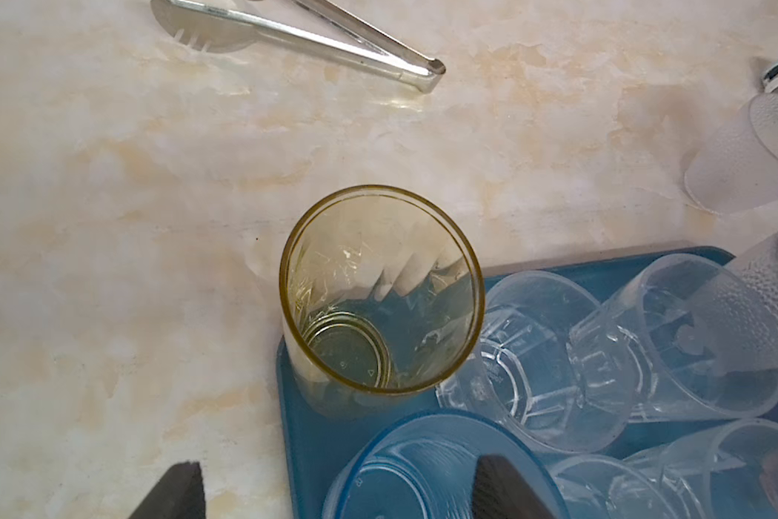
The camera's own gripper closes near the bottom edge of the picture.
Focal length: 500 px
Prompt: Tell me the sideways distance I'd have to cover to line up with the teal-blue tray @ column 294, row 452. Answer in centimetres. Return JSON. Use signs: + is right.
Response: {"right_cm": -2.2}

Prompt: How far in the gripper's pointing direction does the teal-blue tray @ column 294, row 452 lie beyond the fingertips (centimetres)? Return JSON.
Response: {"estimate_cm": 13.6}

